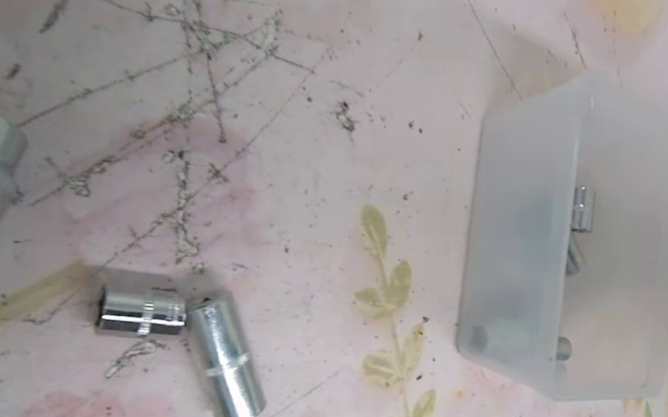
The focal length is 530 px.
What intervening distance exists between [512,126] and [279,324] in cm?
15.3

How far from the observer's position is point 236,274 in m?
0.23

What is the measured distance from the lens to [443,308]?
282 mm

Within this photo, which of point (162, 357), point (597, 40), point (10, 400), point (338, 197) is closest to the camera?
point (10, 400)

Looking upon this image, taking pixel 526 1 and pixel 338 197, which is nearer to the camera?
pixel 338 197

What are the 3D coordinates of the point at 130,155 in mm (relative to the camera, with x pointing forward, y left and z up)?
(211, 70, 16)

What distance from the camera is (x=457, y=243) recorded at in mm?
288

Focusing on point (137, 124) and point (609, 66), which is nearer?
point (137, 124)

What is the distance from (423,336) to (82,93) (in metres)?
0.18

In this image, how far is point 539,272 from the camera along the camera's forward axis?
0.773 feet

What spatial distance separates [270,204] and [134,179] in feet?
0.17

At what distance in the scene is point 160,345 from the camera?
21.2cm

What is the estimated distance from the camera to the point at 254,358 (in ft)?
0.75

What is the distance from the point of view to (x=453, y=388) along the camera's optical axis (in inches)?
11.14

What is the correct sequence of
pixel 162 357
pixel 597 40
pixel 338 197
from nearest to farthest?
pixel 162 357 < pixel 338 197 < pixel 597 40

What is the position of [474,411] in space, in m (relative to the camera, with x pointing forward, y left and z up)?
(0.291, -0.082, -0.111)

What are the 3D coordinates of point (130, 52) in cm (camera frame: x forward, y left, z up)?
(21.3, 6.9, 5.0)

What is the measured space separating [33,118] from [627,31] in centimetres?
37.6

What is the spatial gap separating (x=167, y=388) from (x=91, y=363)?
0.090 ft

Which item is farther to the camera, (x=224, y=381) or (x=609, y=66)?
(x=609, y=66)

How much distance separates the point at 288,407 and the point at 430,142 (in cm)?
14.3

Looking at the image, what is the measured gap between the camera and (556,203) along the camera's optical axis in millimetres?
234

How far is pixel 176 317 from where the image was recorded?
199 mm
